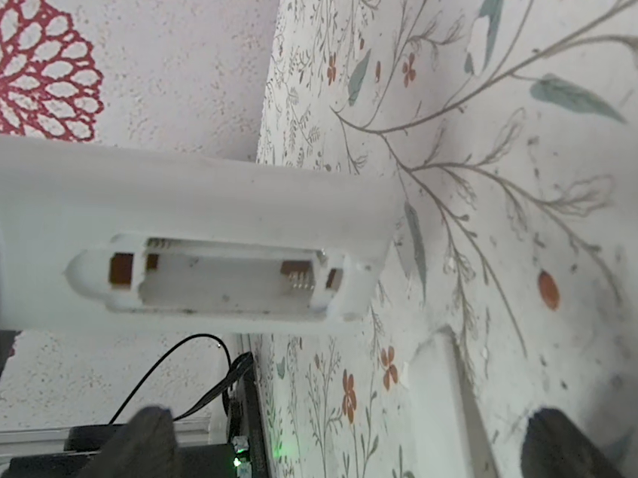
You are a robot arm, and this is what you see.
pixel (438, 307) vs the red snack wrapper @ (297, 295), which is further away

The camera can't see the red snack wrapper from here.

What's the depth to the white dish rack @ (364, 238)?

I'd need a view that shows the white dish rack, and this one doesn't.

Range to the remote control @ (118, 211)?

4.8 inches

